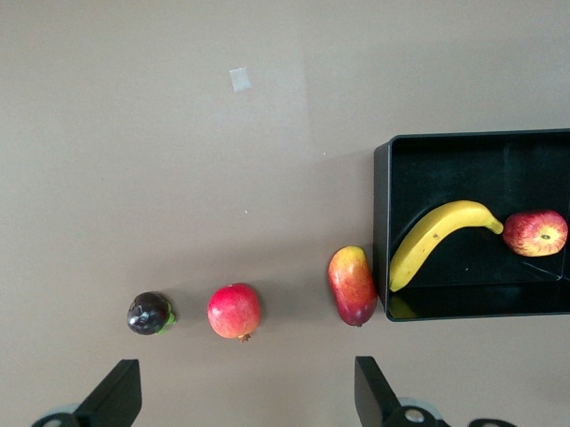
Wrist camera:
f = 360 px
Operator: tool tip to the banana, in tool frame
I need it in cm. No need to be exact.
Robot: right 26 centimeters / up 4 centimeters / forward 36 centimeters
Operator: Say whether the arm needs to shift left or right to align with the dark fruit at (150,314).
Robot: left
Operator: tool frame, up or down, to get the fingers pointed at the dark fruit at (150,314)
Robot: down
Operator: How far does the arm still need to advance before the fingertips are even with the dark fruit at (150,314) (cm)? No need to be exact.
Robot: 36 centimeters
